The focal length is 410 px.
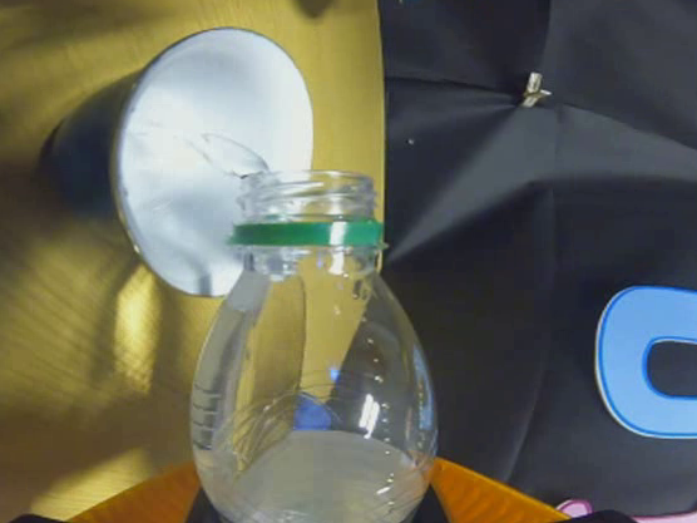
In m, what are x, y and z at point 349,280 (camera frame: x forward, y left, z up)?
(0.089, 0.000, -0.004)

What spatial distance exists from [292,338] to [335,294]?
0.045 ft

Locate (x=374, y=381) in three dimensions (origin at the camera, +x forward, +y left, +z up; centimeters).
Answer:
(8.6, -0.6, -2.9)

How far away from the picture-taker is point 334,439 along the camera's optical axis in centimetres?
8.1

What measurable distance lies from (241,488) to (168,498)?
28mm

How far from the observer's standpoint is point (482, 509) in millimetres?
86

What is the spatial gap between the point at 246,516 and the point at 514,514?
70 mm

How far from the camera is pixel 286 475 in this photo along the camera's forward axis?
7.9 centimetres

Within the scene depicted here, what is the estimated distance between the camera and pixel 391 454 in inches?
3.33

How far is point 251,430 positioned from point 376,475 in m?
0.032

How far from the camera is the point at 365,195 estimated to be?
9.2cm

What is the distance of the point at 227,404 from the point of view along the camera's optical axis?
0.083 m

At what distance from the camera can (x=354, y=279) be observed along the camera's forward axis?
0.089 metres

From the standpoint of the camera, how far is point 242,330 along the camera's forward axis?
86mm

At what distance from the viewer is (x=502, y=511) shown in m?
0.084

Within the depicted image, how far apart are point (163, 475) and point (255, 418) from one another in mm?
52

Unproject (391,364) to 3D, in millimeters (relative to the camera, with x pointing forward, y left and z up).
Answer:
(89, -10, -25)
